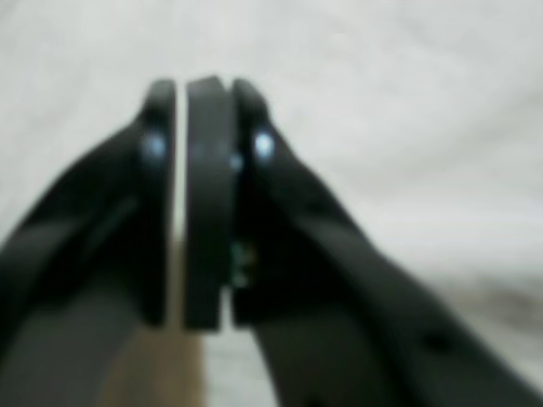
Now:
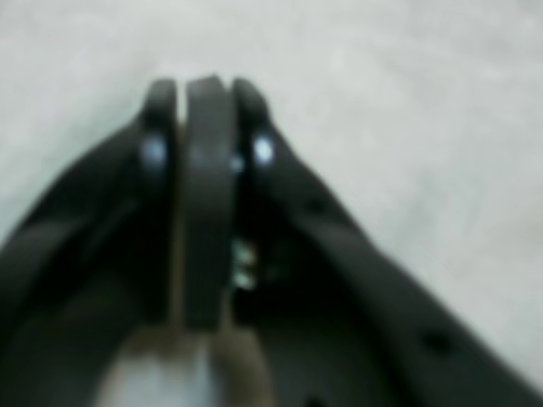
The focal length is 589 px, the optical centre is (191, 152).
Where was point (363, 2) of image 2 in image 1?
[292, 91]
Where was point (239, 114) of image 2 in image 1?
on the gripper
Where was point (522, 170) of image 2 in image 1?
[398, 202]
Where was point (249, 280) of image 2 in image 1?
on the gripper
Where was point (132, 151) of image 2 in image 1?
on the gripper
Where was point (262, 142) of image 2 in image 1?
on the gripper
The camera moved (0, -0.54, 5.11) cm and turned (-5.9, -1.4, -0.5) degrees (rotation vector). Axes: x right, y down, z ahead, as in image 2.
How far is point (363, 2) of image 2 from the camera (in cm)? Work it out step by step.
Same point in image 1: (292, 91)
Lens distortion: small
Corrected for the turn = (292, 91) rotated by (5.9, 1.4, 0.5) degrees = (309, 29)
Parallax in x = 309 − 363 = -54 px
Pixels from centre = 309 − 191 = 118 px
Depth = (focal length × move right − pixels from centre × move ahead) ÷ parallax = (589 × 0 − 118 × 5.11) ÷ (-54) = (0 − 602.98) ÷ (-54) = -602.98 ÷ (-54) = 11.2 cm
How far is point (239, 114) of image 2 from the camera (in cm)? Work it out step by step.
Same point in image 1: it moves with the camera, so can't triangulate
Estimated depth ≈ 9.8 cm
